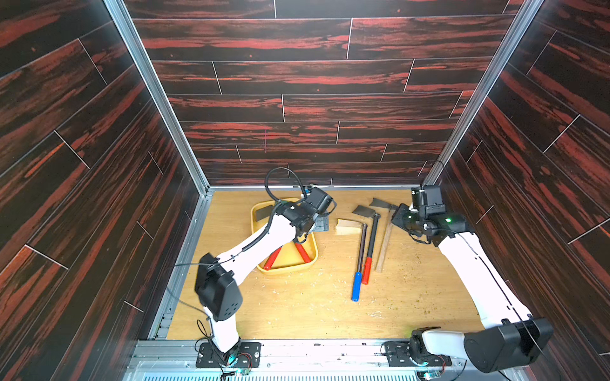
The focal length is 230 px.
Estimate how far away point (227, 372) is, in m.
0.718
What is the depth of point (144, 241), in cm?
80.8
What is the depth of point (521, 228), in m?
0.712
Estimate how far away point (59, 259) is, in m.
0.533
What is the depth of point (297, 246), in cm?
96.4
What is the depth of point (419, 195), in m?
0.592
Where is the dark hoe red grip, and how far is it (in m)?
(366, 210), 1.102 m
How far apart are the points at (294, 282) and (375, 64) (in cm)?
83.0
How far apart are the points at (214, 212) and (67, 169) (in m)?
0.614
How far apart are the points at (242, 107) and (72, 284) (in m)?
0.740
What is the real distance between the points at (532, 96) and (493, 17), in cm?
27.6
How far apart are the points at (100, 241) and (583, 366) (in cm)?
127.7
